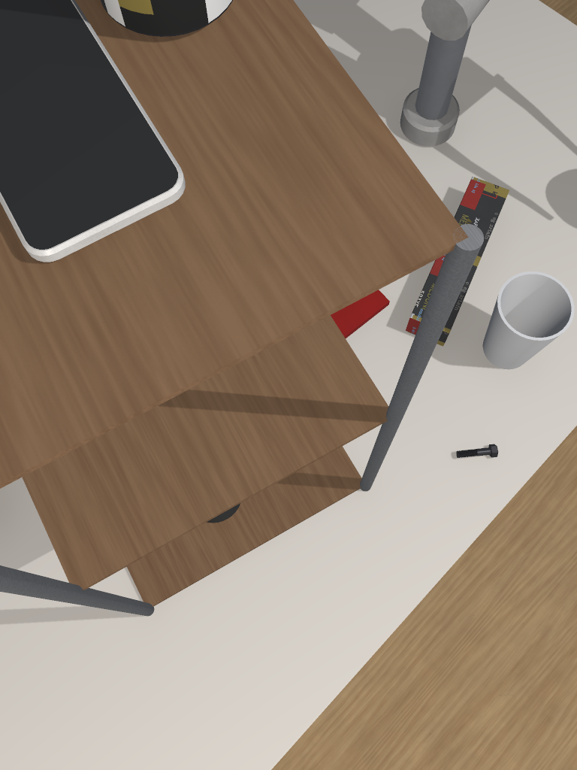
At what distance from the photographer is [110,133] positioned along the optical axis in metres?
0.310

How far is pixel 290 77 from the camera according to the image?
32.9cm

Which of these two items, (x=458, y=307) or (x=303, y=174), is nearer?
(x=303, y=174)

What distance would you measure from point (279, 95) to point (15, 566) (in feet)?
1.975

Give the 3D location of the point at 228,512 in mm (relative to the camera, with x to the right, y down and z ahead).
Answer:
(-60, 129, 741)

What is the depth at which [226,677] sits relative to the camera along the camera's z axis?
2.356ft

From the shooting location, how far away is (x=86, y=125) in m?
0.312

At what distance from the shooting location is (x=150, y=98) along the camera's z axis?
0.326m

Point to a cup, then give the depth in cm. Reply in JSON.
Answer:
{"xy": [530, 316], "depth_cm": 79.8}

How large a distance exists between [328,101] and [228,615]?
552mm

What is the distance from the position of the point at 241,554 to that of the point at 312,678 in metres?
0.138

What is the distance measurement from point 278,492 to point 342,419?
0.842 ft

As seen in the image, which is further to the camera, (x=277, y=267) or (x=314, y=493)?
(x=314, y=493)

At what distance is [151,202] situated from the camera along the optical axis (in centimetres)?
30.0

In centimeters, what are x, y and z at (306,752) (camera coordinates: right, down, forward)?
(3.7, 77.5, 154.8)

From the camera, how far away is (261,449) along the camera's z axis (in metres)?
0.530

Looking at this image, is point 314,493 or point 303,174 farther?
point 314,493

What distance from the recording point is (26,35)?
1.077ft
